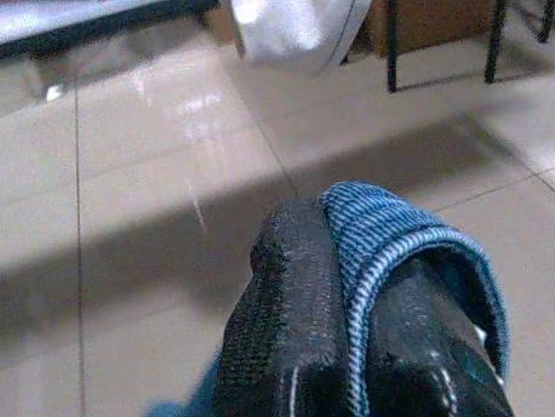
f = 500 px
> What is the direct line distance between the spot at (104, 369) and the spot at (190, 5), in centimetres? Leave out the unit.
76.1
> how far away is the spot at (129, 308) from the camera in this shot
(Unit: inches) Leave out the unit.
41.3
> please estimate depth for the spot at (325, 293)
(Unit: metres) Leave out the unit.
0.062
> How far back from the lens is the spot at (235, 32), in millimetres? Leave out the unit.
417
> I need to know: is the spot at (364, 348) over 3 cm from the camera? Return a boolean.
true
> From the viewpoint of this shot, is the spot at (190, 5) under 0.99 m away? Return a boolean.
true
